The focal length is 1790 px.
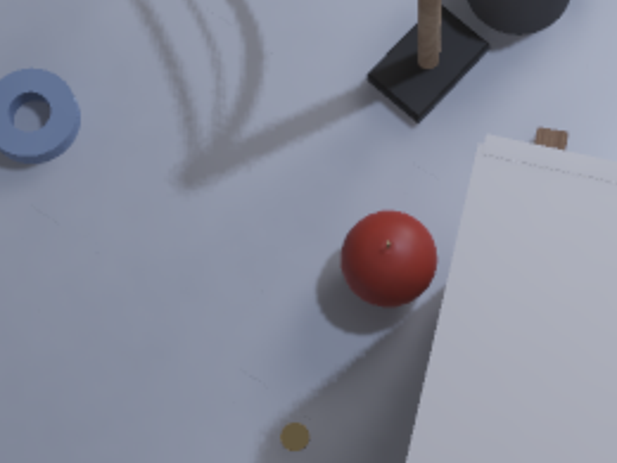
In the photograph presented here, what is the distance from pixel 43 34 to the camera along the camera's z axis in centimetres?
140.8

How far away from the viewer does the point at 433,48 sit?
1329mm

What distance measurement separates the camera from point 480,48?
1370 mm

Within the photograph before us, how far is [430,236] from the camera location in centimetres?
129.8

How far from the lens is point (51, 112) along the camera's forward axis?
1369 mm

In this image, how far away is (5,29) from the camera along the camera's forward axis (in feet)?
4.63

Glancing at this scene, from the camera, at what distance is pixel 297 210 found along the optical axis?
1357 mm

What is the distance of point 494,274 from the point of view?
3.380ft
